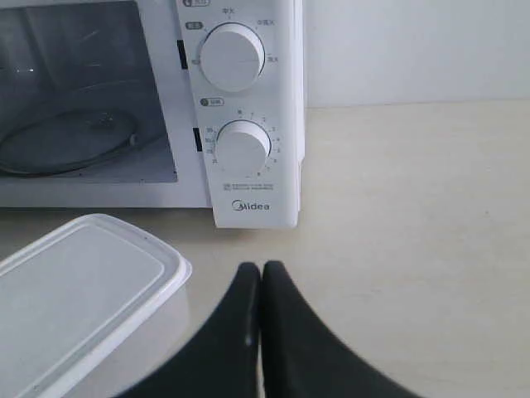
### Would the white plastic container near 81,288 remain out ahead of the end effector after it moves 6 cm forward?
yes

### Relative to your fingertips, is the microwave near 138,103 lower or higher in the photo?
higher

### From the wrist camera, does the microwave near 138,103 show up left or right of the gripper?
left

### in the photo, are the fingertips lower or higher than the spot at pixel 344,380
higher

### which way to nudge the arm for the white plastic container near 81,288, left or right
left

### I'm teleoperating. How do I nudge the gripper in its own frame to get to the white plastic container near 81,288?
left 12.5 cm; down 9.9 cm; forward 14.4 cm

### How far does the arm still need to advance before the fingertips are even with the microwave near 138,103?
42.0 cm

